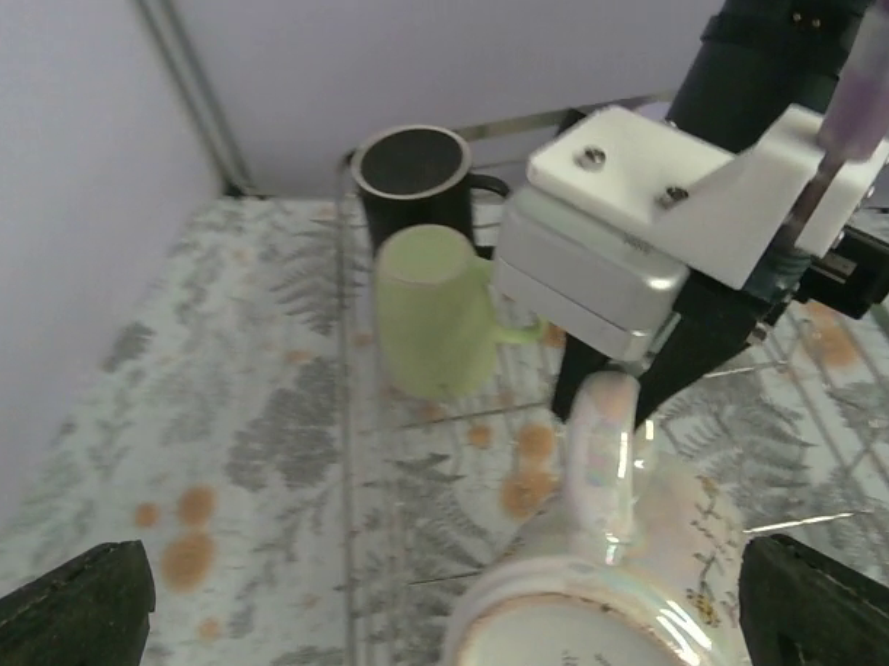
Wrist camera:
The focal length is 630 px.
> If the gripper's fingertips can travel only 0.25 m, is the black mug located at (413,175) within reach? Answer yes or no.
No.
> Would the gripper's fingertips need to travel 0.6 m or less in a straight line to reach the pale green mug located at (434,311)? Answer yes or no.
Yes.
